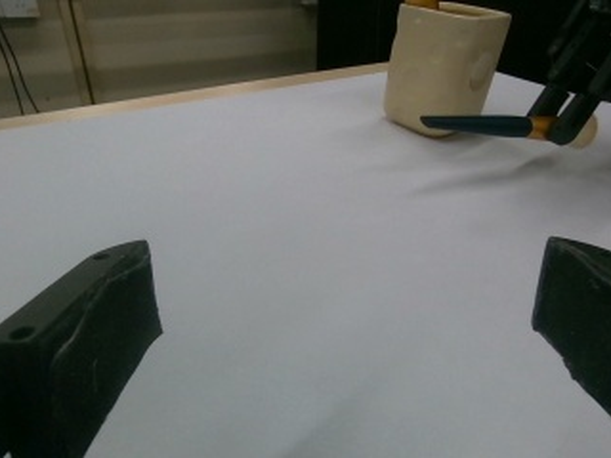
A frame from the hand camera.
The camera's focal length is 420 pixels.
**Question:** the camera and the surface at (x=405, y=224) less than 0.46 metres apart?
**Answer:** yes

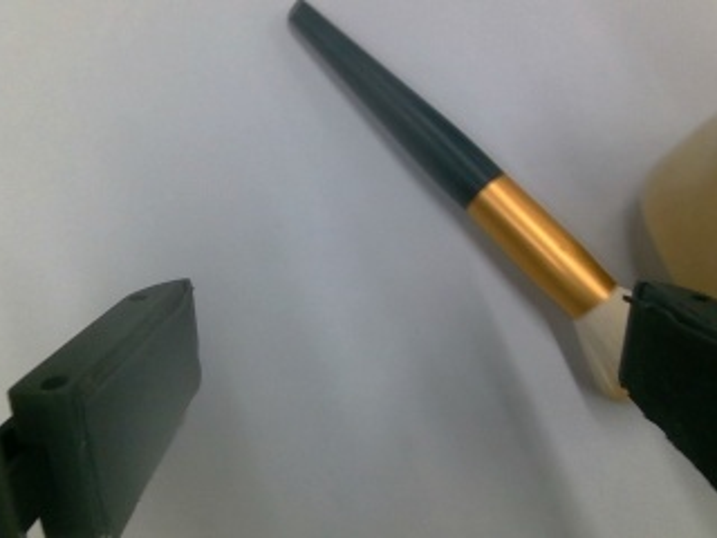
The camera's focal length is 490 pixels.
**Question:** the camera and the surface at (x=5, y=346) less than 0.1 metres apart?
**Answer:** no

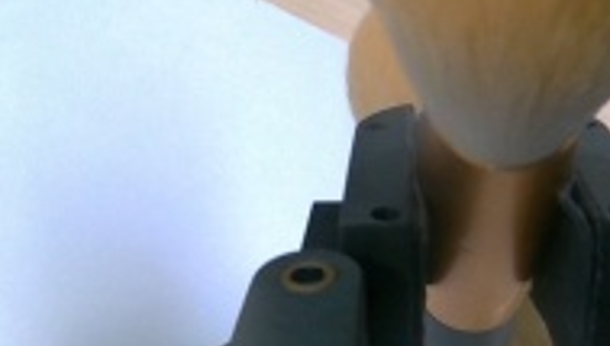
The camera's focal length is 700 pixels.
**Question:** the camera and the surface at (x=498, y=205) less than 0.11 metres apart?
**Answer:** yes

